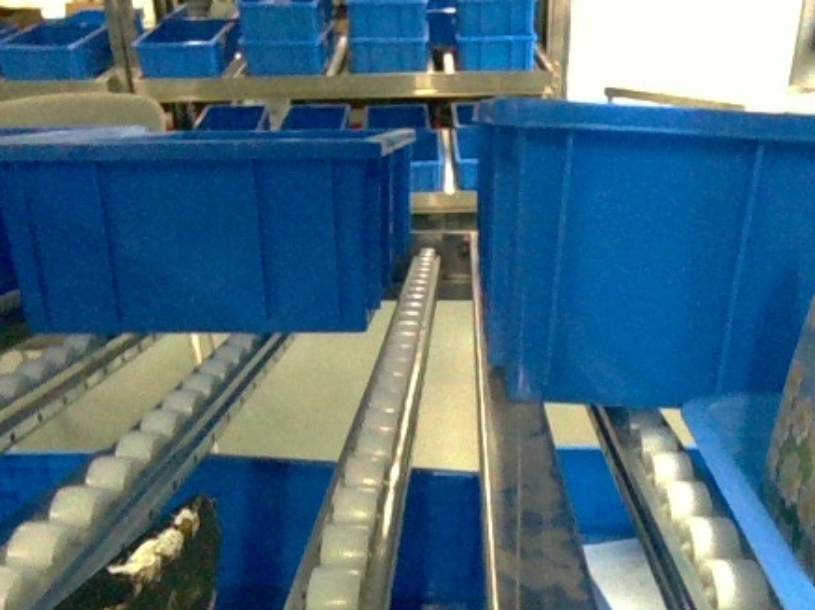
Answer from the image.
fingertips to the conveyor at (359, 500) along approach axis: 22.5 cm
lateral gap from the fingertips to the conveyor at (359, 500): left 6.6 cm
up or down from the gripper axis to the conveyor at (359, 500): down
